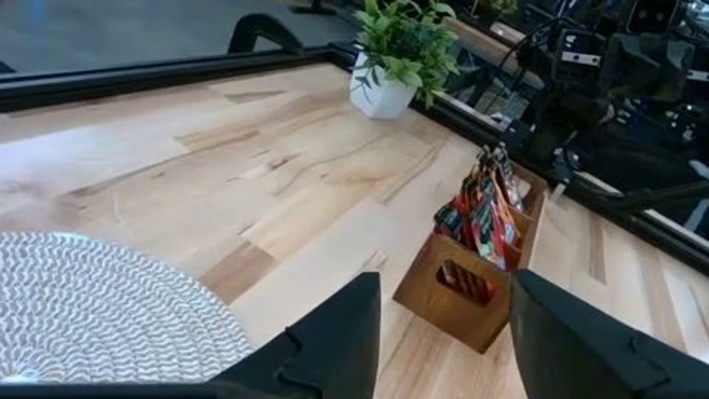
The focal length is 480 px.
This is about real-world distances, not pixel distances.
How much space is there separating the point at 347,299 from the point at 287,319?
222 millimetres

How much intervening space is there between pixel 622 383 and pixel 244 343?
9.30 inches

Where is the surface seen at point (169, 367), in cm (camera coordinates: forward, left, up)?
(24.0, 8.9, -8.2)

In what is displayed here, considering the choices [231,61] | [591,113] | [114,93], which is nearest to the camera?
[114,93]

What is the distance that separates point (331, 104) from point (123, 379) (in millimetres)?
464

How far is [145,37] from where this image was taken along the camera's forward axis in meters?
2.774

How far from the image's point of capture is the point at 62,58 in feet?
7.305

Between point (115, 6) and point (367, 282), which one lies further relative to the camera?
point (115, 6)

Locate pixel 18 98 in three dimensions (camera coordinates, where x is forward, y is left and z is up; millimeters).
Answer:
(375, 243, 73)

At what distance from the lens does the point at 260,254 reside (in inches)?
13.44

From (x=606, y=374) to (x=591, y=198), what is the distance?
0.724m

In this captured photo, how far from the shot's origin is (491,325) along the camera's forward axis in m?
0.329

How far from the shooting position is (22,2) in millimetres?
2557

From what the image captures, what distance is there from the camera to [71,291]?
0.256 metres

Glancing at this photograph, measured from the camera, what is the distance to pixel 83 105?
415 mm

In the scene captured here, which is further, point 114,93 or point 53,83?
point 114,93

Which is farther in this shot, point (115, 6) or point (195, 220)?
point (115, 6)

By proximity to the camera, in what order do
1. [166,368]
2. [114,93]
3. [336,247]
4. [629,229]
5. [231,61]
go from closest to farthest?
[166,368] < [336,247] < [114,93] < [231,61] < [629,229]

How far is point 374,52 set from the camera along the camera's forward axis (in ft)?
2.011

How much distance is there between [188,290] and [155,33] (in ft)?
9.700

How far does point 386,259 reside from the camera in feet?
1.287

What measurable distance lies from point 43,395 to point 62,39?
279.2 cm

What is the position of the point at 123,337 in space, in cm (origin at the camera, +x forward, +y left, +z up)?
(24.5, 11.2, -6.8)
